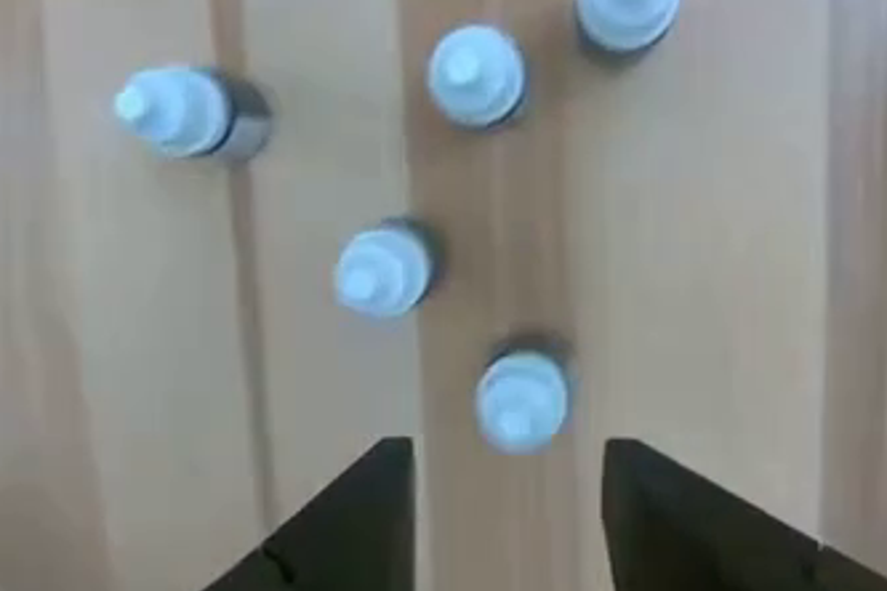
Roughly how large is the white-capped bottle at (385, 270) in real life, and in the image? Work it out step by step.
True span: about 1.7 cm
Opposite edges: (377, 228), (394, 314)
Span in pixels = sqrt((394 - 377)^2 + (314 - 228)^2) = 88 px
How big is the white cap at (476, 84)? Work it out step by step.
True span: about 1.8 cm
Opposite edges: (476, 25), (476, 126)
Span in pixels = 126 - 25 = 101 px
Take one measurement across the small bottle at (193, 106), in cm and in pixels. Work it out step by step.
True span: about 1.7 cm
Opposite edges: (193, 67), (193, 155)
Span in pixels = 155 - 67 = 88 px
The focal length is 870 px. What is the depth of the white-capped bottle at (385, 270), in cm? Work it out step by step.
Depth = focal length * true span / span in pixels = 870 * 1.7 / 88 = 16.8 cm
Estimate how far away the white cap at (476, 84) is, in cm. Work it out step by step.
Depth = focal length * true span / span in pixels = 870 * 1.8 / 101 = 15.5 cm
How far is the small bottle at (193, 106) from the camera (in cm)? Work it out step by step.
Depth = focal length * true span / span in pixels = 870 * 1.7 / 88 = 16.8 cm
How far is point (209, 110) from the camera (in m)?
0.171
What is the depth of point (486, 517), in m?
0.209
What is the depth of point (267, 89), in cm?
20.0
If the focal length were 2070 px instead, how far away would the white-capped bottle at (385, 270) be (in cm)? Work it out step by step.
Depth = focal length * true span / span in pixels = 2070 * 1.7 / 88 = 40.0 cm
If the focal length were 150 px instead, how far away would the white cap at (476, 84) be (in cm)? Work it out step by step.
Depth = focal length * true span / span in pixels = 150 * 1.8 / 101 = 2.7 cm
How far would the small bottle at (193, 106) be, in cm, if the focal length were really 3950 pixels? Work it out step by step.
Depth = focal length * true span / span in pixels = 3950 * 1.7 / 88 = 76.3 cm
